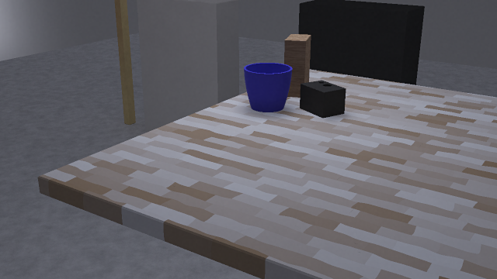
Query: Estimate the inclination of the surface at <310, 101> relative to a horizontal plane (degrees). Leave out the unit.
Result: 90
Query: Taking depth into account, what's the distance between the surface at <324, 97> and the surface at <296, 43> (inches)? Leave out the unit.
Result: 6.7
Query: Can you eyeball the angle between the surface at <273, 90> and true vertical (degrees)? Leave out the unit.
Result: 9
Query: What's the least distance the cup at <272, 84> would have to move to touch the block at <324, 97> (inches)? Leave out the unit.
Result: 0.8
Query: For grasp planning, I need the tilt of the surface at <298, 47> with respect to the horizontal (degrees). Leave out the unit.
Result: 90
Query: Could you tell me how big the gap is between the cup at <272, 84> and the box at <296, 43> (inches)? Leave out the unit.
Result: 1.6
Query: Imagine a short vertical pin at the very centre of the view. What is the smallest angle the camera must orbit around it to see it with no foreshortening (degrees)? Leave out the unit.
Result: 21
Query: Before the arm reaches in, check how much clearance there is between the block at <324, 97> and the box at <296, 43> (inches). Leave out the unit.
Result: 2.2
